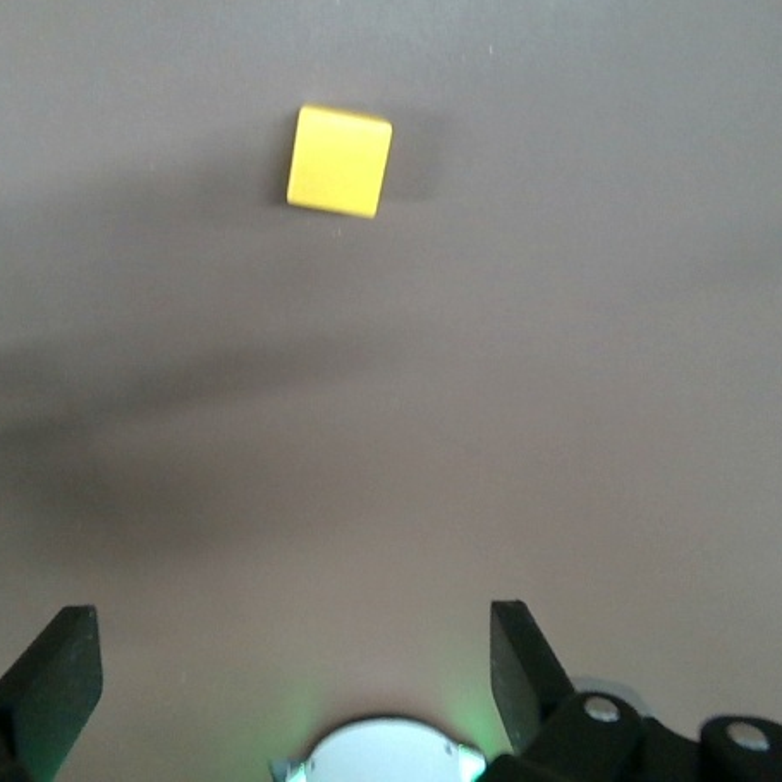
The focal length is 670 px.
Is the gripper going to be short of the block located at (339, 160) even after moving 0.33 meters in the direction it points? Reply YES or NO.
NO.

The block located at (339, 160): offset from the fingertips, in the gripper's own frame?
Right by 1.3 centimeters, up by 15.2 centimeters, forward by 22.3 centimeters.

